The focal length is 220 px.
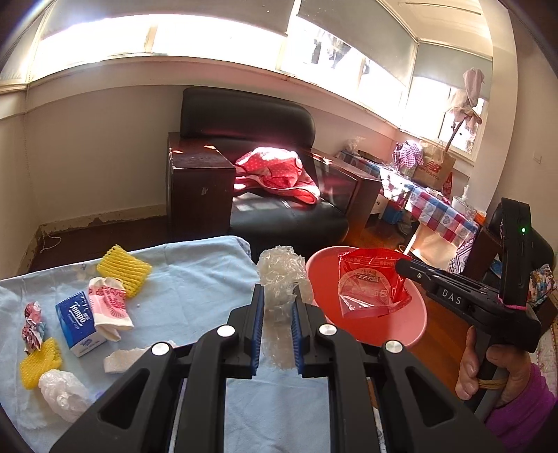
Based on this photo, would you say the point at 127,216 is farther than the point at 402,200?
No

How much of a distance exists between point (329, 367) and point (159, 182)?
4.396 ft

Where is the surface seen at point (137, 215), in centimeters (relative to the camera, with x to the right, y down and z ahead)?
(-88.2, -13.5, 114.9)

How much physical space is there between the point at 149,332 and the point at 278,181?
85.6cm

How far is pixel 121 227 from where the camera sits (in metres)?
1.062

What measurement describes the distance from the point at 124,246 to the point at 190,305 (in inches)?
38.81

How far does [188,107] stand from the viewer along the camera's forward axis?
0.824 meters

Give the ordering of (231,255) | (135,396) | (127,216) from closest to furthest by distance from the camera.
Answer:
(135,396) < (231,255) < (127,216)

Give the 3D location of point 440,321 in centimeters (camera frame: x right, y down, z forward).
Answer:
(97.9, 50.6, 93.7)

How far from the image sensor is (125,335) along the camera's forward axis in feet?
0.638

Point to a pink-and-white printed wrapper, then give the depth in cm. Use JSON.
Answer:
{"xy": [110, 307], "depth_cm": 18.6}

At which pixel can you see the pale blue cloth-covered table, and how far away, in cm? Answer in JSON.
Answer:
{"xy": [195, 279], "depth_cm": 30.2}

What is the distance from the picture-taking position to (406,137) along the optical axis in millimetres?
1820

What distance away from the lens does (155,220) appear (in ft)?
3.938

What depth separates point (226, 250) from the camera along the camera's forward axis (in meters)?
0.360

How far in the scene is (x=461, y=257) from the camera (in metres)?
0.972

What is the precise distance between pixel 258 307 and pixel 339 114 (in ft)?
5.707

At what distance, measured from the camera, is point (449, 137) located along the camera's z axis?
4.715ft

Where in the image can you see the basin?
(401,329)

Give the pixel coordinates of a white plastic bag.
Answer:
(63, 390)

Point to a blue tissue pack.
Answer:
(79, 324)

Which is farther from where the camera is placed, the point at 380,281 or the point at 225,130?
the point at 225,130
